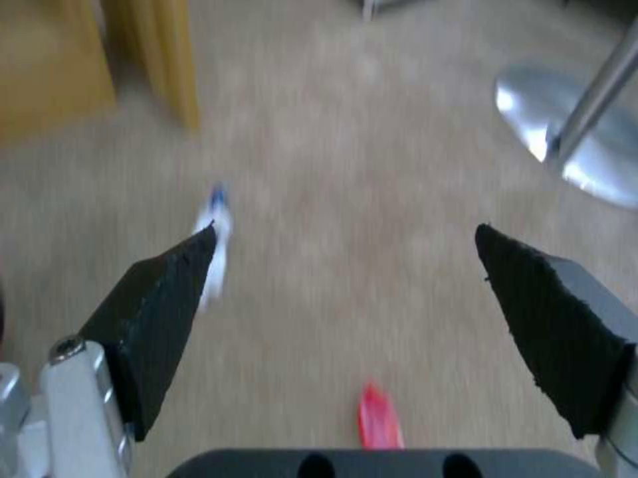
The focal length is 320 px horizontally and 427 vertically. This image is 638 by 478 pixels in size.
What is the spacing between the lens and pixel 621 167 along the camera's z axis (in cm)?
89.3

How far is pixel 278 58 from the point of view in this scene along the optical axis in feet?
3.012

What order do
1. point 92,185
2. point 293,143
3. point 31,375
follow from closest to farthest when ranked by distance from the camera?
point 31,375, point 92,185, point 293,143

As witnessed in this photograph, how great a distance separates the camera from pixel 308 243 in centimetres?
59.9

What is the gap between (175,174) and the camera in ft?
2.133

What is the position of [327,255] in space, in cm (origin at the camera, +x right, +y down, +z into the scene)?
(1.3, 2.5, 59.4)

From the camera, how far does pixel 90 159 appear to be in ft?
2.105

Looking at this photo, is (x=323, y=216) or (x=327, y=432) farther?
(x=323, y=216)

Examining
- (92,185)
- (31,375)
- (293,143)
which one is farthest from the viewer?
(293,143)

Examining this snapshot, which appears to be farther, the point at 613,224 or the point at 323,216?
the point at 613,224

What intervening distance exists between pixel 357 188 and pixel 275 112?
0.259 meters

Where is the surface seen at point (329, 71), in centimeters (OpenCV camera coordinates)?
(2.6, -36.0, 93.0)

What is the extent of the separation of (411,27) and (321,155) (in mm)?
720

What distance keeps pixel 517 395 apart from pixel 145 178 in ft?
2.405

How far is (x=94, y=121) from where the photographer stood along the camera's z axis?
68.9 cm

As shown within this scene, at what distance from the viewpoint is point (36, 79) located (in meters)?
0.595

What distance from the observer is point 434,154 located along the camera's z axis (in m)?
0.810

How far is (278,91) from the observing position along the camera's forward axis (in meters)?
0.834

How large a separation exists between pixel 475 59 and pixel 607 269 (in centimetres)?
70.0

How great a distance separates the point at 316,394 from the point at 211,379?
149 millimetres

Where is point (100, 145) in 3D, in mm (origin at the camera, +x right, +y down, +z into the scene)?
(-457, -142, 662)

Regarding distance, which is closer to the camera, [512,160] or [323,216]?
[323,216]

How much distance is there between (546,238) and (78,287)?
917 mm
